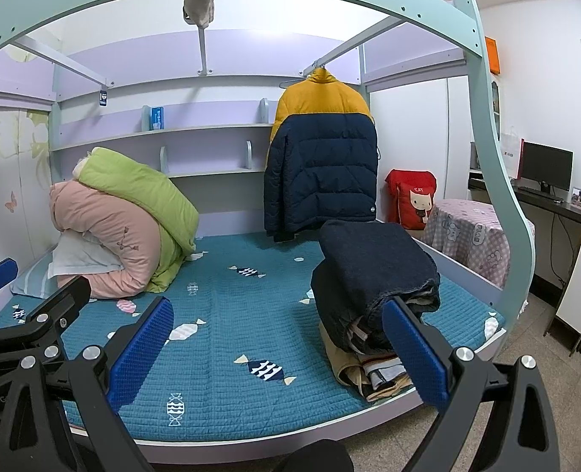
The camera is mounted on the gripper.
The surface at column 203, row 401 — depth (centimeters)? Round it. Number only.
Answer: 49
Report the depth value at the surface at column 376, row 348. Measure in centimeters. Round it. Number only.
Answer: 49
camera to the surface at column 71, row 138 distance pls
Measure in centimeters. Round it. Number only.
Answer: 105
